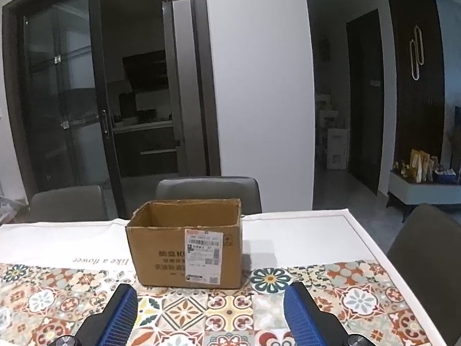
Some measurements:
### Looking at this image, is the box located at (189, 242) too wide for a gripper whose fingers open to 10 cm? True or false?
True

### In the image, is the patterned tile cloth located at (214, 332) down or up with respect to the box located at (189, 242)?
Down

